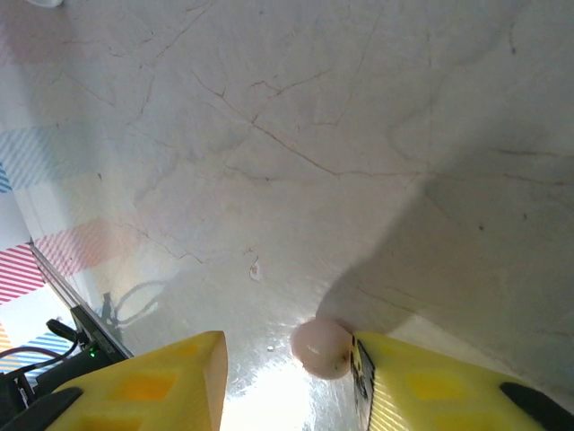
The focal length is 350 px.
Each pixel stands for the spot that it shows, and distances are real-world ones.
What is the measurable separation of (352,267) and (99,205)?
0.645 ft

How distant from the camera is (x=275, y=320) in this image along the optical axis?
0.421ft

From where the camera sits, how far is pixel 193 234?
0.151m

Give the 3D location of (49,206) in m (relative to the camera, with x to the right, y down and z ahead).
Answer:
(-0.231, -0.011, 0.346)

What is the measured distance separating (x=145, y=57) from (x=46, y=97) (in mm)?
149

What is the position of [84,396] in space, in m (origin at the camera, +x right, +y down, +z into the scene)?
(-0.035, 0.031, 0.061)

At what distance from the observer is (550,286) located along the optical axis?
6.2 cm

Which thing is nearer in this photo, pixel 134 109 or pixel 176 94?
pixel 176 94

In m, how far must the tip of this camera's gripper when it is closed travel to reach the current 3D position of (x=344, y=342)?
0.018

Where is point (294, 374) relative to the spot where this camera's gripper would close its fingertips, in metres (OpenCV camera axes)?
(0.003, 0.024, 0.040)

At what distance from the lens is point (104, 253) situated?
0.261 meters

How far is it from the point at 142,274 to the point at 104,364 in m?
0.199

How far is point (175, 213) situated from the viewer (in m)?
0.156

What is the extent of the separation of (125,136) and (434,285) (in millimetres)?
149

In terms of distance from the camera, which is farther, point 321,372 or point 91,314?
point 91,314

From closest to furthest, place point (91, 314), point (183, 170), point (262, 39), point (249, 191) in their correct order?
point (262, 39) < point (249, 191) < point (183, 170) < point (91, 314)

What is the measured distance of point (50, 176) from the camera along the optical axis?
300 millimetres

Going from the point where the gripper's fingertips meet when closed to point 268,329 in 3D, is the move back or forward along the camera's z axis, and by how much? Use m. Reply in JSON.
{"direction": "forward", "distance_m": 0.041}

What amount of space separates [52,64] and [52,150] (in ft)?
0.284

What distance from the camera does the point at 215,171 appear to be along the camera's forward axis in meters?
0.122

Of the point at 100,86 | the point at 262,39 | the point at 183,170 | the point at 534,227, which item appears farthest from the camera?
the point at 100,86

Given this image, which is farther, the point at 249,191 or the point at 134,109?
the point at 134,109

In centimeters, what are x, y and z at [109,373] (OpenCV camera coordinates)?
(-3.4, 3.1, 6.9)

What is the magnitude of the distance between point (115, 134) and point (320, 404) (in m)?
0.152

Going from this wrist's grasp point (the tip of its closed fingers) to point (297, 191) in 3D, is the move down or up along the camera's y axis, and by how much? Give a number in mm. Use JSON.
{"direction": "up", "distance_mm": 42}

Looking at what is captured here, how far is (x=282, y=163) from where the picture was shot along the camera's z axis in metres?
0.098

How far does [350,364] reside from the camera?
0.102 m
